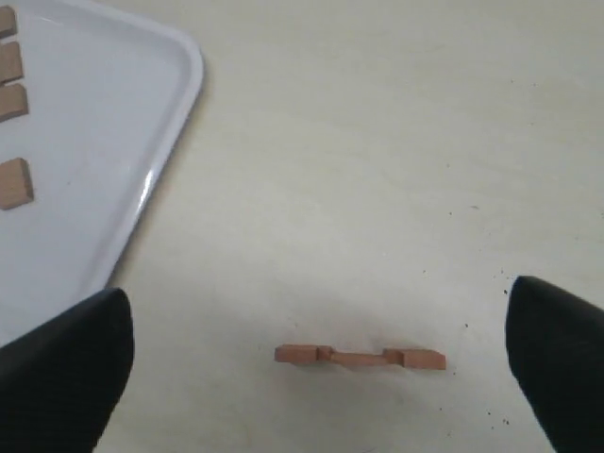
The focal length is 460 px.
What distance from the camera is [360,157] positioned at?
25.2 cm

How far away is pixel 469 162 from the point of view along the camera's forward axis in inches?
9.67

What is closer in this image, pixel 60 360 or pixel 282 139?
pixel 60 360

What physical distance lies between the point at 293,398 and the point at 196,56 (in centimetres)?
19.1

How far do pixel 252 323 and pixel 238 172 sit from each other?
82mm

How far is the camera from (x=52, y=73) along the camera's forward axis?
0.282 m

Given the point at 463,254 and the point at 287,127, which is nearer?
the point at 463,254

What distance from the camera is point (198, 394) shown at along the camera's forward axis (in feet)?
0.762

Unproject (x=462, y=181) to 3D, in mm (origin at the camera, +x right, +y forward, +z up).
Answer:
(84, 244, 14)

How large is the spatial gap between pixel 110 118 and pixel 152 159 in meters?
0.041

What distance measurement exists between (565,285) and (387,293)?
0.085 metres

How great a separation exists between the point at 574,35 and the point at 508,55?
0.037m

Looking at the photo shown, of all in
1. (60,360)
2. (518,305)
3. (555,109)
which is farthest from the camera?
(555,109)

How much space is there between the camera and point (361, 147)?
0.254 meters

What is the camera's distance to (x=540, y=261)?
0.230 meters

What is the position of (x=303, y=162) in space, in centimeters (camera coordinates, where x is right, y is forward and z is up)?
(0.1, 25.5, 2.5)

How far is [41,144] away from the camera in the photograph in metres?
0.271

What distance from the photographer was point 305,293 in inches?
9.37

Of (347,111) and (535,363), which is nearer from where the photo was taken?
(535,363)

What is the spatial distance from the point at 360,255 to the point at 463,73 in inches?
4.59

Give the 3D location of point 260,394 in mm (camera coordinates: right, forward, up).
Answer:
(-20, 229, -92)

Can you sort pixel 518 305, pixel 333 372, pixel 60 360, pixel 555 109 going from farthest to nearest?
pixel 555 109, pixel 333 372, pixel 518 305, pixel 60 360

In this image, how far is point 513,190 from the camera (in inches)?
9.45
